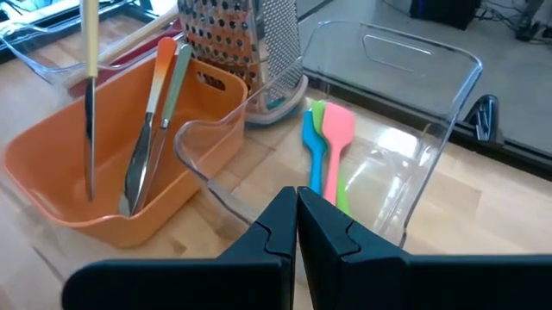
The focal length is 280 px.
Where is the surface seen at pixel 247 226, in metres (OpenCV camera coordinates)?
(-0.027, 0.071, 0.276)

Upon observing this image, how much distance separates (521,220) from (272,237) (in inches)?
12.28

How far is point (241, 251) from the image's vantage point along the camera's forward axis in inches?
2.37

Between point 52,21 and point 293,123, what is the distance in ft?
1.828

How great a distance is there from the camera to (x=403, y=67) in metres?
0.316

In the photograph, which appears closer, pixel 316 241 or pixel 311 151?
pixel 316 241

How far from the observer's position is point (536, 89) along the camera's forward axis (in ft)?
5.539

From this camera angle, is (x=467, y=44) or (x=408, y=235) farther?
(x=467, y=44)

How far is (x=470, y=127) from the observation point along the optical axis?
323 mm

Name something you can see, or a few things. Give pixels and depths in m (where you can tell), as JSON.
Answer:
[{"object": "orange handle", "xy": [152, 102], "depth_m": 0.308}, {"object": "green handle", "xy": [172, 82], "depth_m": 0.313}, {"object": "cream-handled knife", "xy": [89, 95]}]

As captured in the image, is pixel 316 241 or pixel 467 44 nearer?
pixel 316 241

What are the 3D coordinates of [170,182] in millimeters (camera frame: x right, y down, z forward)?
(-116, 31, 310)

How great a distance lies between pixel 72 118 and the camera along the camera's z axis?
295 mm

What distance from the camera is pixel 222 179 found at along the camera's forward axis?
0.312 meters

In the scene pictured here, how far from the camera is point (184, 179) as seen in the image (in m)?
0.258

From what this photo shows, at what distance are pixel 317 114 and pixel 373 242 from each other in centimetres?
29.9

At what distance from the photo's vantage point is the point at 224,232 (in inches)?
10.68

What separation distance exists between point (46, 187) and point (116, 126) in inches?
3.68
